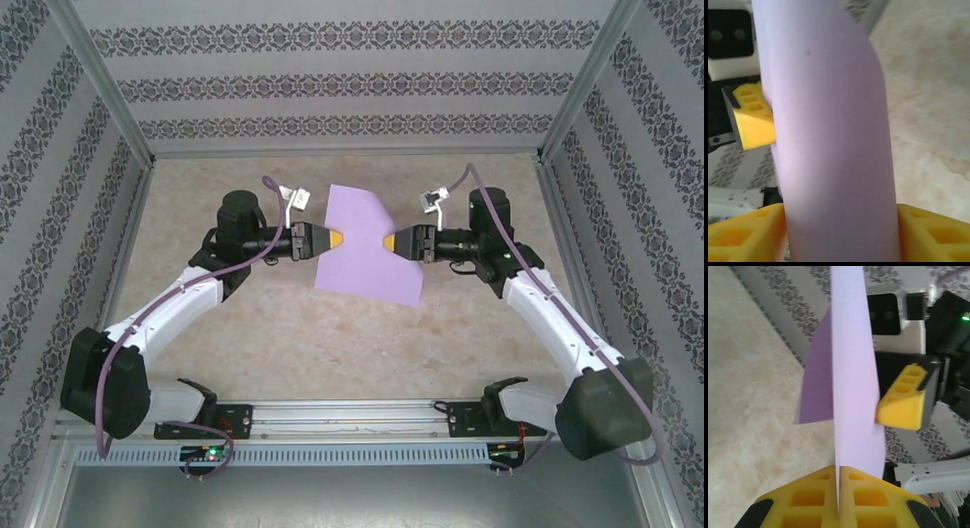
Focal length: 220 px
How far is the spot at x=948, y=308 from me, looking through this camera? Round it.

24 cm

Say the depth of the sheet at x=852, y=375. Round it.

11 cm

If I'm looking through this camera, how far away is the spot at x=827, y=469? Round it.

9 cm

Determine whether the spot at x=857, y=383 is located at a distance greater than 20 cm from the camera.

no

